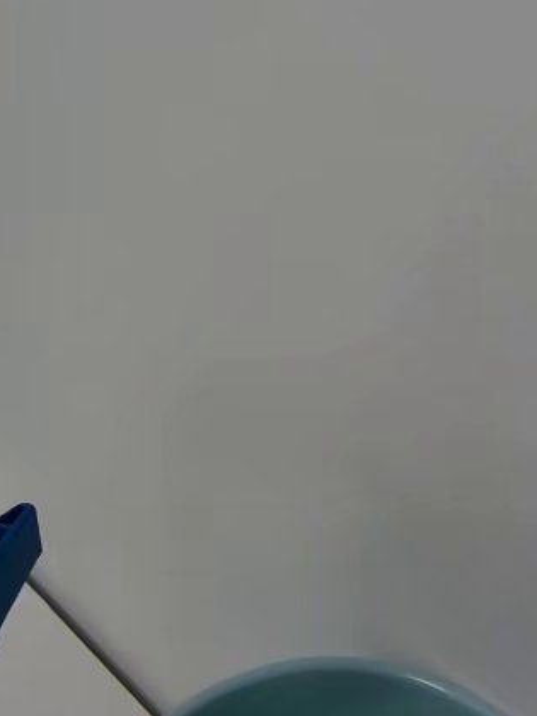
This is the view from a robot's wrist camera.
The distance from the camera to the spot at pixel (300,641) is 30.7 centimetres.
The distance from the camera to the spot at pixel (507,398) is 17.8 centimetres.
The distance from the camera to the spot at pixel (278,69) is 19.4 centimetres.
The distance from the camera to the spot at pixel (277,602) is 31.0 centimetres.
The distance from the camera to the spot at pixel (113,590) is 47.4 centimetres.
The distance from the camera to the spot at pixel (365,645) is 27.1 centimetres.
